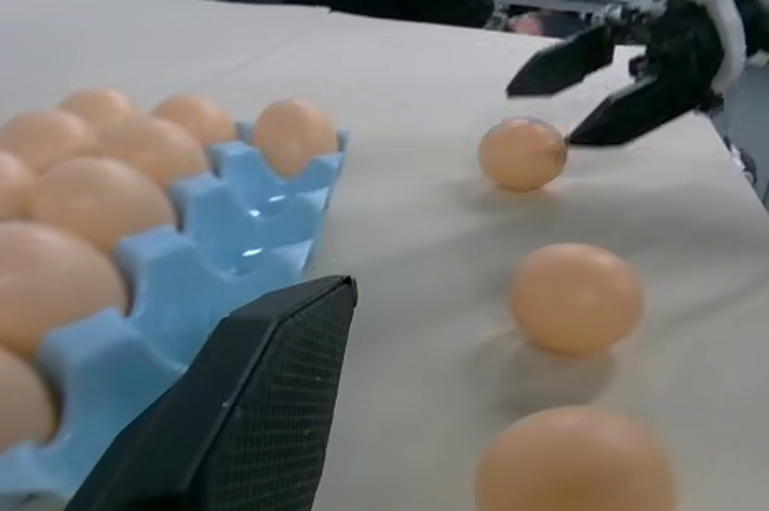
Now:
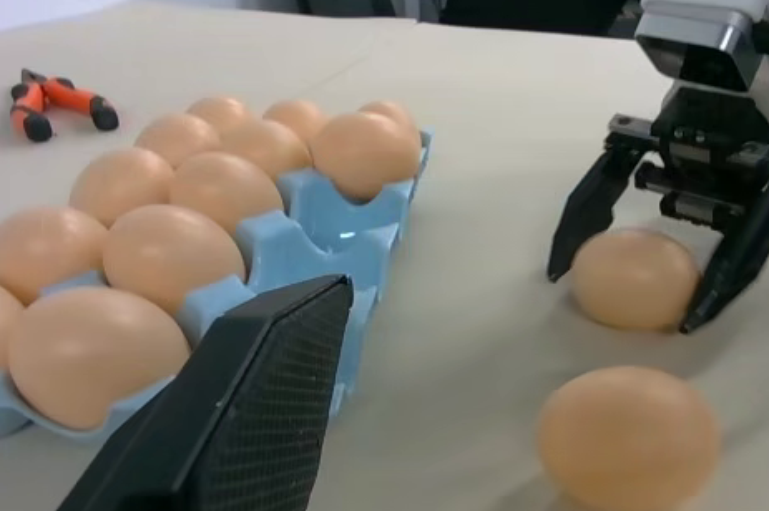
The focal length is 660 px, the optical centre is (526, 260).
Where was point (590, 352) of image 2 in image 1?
[525, 377]
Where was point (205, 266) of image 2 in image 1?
[73, 297]
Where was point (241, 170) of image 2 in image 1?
[123, 177]
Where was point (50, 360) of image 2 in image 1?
out of view
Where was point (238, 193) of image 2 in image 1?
[119, 205]
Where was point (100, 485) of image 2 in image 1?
on the gripper
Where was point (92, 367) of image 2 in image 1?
out of view
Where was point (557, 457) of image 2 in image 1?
out of view
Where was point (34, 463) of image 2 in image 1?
out of view
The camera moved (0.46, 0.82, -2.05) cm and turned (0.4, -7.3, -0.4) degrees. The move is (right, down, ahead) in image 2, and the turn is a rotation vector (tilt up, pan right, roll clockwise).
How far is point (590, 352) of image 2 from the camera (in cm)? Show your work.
Match in image 1: (525, 377)
Lens distortion: small
Without the rotation = (525, 377) rotated by (-0.4, 7.3, 0.4) degrees = (609, 383)
Parallax in y = 383 − 352 = 31 px
Pixels from centre = 383 − 260 = 123 px
Depth = (focal length × move down − pixels from centre × move ahead) / parallax = (660 × 0.82 − 123 × (-2.05)) / 31 = (541.2 − (-252.15)) / 31 = 793.35 / 31 = 25.6 cm
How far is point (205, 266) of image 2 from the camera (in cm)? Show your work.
Match in image 1: (73, 297)
Lens distortion: small
Without the rotation = (73, 297) rotated by (-0.4, 7.3, 0.4) degrees = (187, 296)
Parallax in y = 296 − 266 = 30 px
Pixels from centre = 296 − 260 = 36 px
Depth = (focal length × move down − pixels from centre × move ahead) / parallax = (660 × 0.82 − 36 × (-2.05)) / 30 = (541.2 − (-73.8)) / 30 = 615 / 30 = 20.5 cm
